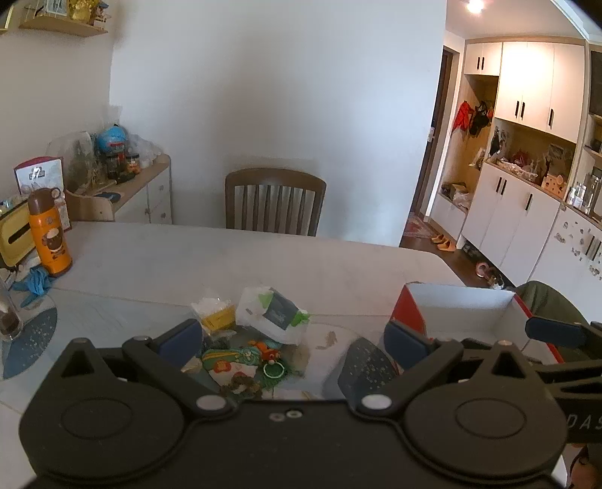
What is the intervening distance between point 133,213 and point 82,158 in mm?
316

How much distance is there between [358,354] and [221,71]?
1294 millimetres

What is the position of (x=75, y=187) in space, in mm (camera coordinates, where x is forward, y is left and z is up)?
(720, 780, 230)

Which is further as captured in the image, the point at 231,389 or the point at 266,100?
the point at 266,100

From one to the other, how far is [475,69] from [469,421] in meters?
2.852

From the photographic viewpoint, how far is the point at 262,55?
104.0 centimetres

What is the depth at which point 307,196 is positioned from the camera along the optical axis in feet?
4.338

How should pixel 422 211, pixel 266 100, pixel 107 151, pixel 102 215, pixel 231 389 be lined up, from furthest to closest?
pixel 422 211 → pixel 266 100 → pixel 107 151 → pixel 102 215 → pixel 231 389

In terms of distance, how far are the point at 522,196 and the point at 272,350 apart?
228.3 cm

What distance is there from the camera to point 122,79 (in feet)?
3.140

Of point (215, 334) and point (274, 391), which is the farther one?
point (215, 334)

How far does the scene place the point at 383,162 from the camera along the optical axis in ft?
4.233

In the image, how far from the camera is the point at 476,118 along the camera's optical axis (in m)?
2.129

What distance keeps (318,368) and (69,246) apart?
0.689 metres

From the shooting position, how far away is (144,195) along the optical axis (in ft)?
2.822

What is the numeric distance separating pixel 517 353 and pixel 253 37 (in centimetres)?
140.9

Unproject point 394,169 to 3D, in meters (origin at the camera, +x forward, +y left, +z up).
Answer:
(1.304, -0.482, 0.423)

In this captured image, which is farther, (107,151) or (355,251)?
(107,151)

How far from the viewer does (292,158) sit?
1.301 meters

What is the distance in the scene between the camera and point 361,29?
95.3 centimetres

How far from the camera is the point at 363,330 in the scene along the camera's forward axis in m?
0.474

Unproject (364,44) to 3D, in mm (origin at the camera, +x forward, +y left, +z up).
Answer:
(995, -306, 963)

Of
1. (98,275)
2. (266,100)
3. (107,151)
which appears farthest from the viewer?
(266,100)
